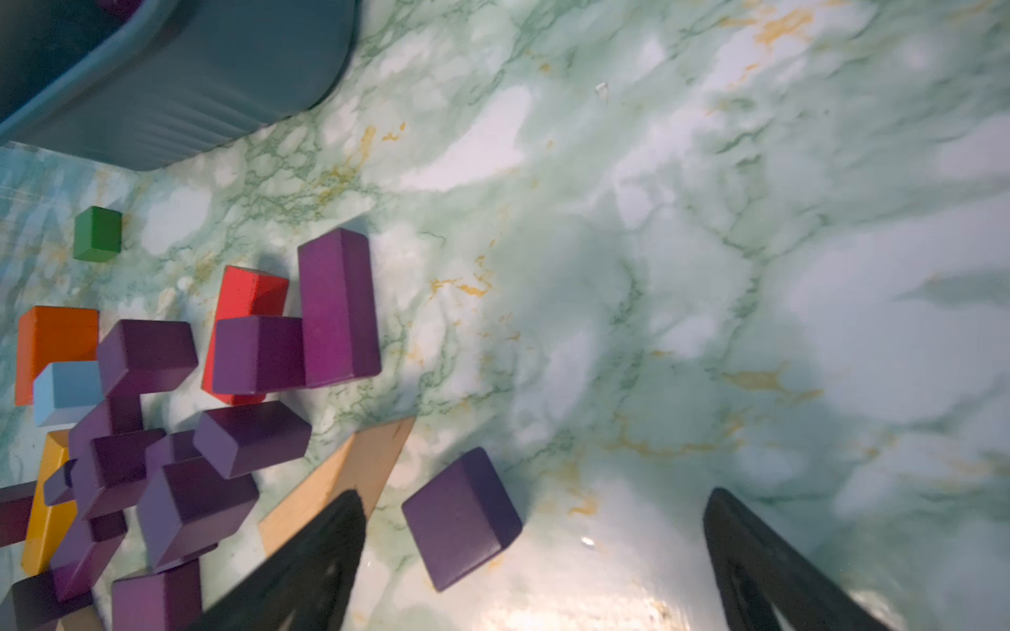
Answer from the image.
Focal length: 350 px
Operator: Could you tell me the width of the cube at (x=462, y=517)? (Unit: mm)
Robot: 34 mm
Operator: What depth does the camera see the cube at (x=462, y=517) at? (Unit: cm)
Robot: It's roughly 11.1 cm from the lens.
